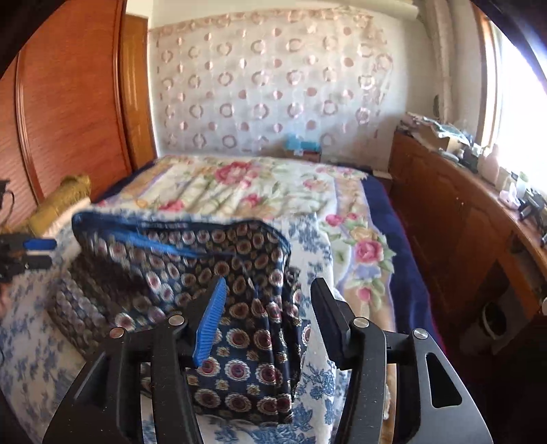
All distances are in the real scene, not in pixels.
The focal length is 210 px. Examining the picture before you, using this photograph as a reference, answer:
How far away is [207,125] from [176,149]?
1.582 feet

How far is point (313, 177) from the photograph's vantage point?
1.114 meters

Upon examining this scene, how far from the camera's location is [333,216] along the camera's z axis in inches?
31.92

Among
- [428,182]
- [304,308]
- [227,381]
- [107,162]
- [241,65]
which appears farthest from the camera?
[241,65]

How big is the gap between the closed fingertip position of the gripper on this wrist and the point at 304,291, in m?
0.098

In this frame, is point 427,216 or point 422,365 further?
point 427,216

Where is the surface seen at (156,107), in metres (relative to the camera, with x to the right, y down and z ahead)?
(-1.212, -1.274, 1.761)

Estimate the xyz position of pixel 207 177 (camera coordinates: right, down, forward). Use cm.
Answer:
(-33.8, -26.4, 108.7)

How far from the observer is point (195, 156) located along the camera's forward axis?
4.346 feet

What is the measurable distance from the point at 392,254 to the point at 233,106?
1799 millimetres

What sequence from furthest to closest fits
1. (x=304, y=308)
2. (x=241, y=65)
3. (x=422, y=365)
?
(x=241, y=65)
(x=304, y=308)
(x=422, y=365)

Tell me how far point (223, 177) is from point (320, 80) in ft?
4.171

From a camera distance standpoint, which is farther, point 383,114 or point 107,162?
point 383,114

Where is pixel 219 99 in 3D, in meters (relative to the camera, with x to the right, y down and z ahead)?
(-0.472, -1.192, 1.688)

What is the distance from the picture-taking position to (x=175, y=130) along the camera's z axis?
1.919 meters

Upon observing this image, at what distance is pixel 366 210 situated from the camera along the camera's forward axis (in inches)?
33.52

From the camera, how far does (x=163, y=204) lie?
2.833 ft

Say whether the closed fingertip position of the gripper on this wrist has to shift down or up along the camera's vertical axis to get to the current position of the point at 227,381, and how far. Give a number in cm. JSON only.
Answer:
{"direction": "down", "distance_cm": 6.2}

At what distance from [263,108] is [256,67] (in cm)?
41.3

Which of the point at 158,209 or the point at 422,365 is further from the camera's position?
the point at 158,209

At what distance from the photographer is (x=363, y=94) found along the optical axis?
143.1 centimetres

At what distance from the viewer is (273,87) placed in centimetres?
157.3

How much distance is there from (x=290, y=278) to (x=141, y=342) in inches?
5.63

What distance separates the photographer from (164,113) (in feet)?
5.909

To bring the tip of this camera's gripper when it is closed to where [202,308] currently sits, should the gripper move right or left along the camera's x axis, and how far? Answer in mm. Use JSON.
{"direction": "left", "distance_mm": 30}

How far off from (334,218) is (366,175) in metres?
0.602

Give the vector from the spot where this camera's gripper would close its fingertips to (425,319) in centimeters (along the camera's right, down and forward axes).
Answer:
(42.5, 21.9, 28.3)
